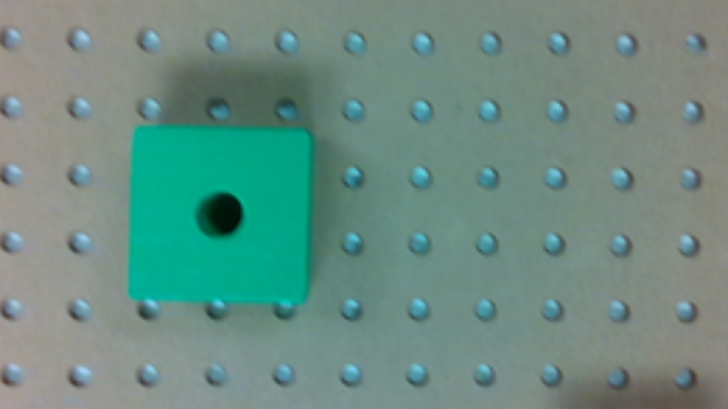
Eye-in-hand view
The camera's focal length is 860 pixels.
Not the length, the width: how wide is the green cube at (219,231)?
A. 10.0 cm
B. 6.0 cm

B

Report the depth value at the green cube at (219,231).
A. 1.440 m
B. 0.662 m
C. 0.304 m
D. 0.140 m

C

